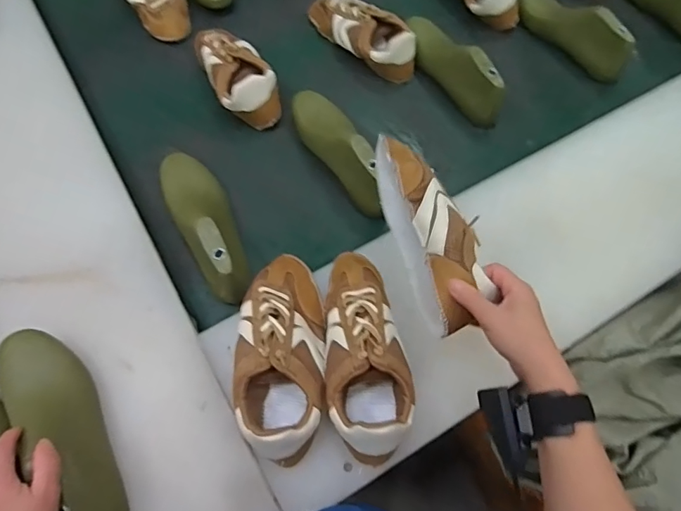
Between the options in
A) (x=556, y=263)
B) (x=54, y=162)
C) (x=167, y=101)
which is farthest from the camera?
(x=167, y=101)

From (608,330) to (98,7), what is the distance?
1.021 m

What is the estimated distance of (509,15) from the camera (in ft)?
2.887

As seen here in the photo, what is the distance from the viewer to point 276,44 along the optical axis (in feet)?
2.791

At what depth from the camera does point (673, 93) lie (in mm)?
759

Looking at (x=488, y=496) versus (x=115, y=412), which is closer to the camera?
(x=115, y=412)

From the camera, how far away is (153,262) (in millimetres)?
633

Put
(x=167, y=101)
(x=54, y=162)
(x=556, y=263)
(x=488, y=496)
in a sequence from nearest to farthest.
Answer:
(x=556, y=263), (x=54, y=162), (x=167, y=101), (x=488, y=496)

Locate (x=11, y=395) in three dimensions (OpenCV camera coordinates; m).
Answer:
(-0.348, 0.149, 0.500)

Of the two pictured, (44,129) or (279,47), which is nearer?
(44,129)

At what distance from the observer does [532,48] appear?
0.877 m

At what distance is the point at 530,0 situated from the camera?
85.7 cm

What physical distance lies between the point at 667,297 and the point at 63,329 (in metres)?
0.776

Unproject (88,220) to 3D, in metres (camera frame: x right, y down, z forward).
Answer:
(-0.352, -0.049, 0.658)

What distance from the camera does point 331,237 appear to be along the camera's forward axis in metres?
0.679

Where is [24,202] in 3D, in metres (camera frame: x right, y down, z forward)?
(-0.438, -0.074, 0.655)

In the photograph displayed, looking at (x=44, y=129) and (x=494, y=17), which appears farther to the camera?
(x=494, y=17)

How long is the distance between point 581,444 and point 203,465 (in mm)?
380

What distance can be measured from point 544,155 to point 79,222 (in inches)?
26.05

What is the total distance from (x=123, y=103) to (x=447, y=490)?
113.1 cm

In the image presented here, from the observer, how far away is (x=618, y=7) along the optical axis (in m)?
0.928

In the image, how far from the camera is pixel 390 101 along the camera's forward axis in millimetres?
846

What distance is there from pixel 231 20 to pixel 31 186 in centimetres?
46.5
